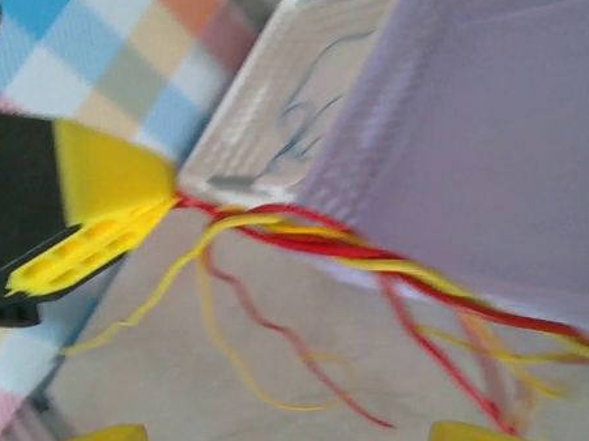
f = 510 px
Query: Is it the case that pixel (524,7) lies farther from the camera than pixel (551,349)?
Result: Yes.
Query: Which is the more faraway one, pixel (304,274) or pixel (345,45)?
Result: Pixel (345,45).
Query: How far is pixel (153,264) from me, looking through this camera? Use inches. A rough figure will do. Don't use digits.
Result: Twenty-seven inches.
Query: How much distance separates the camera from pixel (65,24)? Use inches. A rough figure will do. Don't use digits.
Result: Twenty-eight inches.
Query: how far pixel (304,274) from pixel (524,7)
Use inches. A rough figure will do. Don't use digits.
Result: Thirteen inches.
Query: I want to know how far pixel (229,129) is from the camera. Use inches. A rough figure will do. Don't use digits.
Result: Twenty-five inches.
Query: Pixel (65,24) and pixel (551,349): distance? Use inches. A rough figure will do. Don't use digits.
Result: Twenty-eight inches.
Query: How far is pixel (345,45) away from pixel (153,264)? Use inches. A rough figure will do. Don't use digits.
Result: Fifteen inches.
